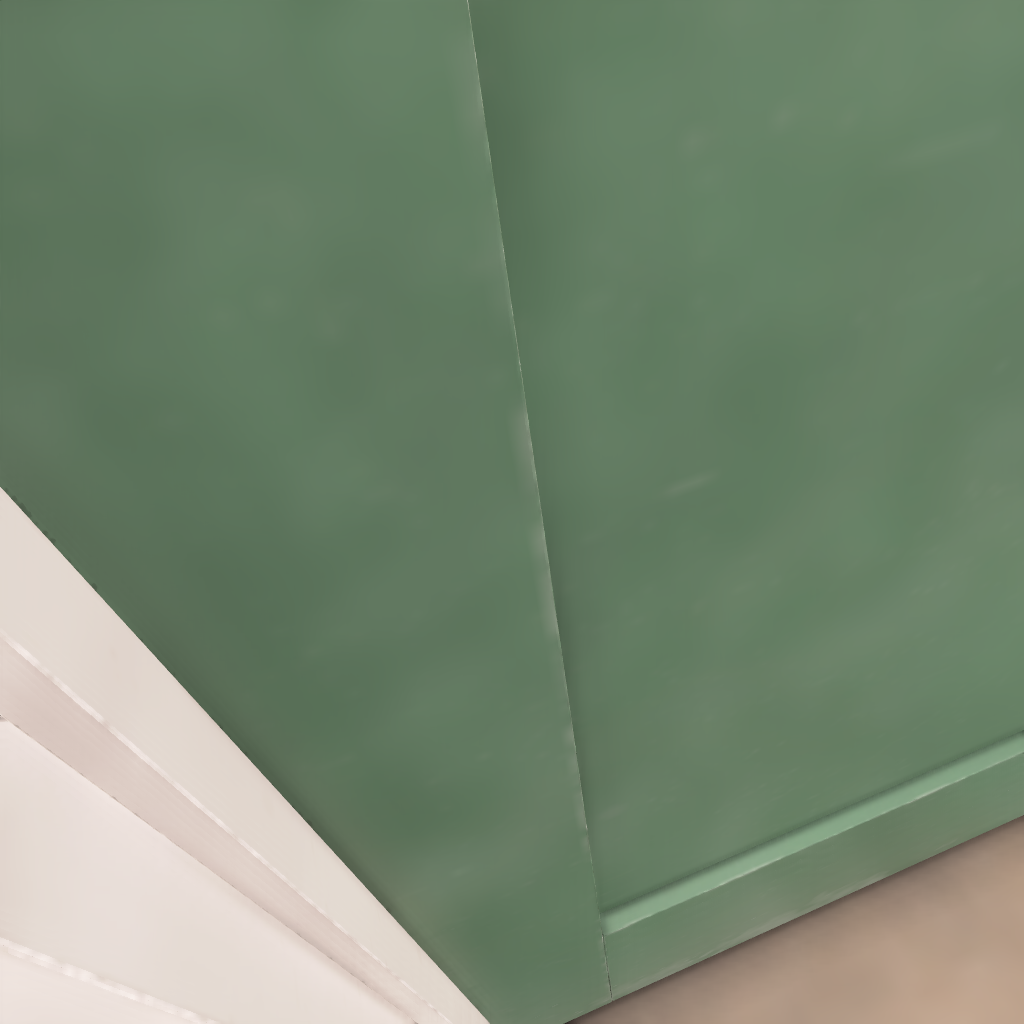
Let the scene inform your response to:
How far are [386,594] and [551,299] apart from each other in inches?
3.20

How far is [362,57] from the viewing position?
3.95 inches

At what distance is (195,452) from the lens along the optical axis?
0.438ft

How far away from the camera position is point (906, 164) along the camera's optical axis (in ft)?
0.525

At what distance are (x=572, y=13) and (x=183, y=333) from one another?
3.30 inches

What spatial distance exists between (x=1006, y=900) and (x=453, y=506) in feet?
2.565

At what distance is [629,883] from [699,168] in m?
0.448

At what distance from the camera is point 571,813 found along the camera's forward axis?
0.313m

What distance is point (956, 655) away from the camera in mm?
381

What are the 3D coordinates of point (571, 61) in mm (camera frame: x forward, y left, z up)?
(123, -10, 78)

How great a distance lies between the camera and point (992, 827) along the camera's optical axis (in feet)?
2.273

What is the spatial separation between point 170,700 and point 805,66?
0.617ft

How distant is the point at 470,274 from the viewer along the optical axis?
0.128 metres

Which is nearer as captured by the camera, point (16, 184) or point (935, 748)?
point (16, 184)

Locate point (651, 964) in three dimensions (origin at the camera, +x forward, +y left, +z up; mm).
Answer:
(591, -116, -377)

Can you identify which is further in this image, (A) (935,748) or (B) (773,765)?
(A) (935,748)

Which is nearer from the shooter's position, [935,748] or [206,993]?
[206,993]

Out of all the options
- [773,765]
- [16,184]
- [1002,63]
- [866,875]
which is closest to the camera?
[16,184]

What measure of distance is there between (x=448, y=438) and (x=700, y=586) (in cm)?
13.4

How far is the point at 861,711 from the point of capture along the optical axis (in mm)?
390

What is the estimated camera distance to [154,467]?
5.22 inches

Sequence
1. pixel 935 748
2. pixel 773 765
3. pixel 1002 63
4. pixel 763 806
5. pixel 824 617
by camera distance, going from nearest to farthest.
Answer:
pixel 1002 63, pixel 824 617, pixel 773 765, pixel 763 806, pixel 935 748

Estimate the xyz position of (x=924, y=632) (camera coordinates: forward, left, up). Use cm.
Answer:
(34.5, -20.1, -5.9)
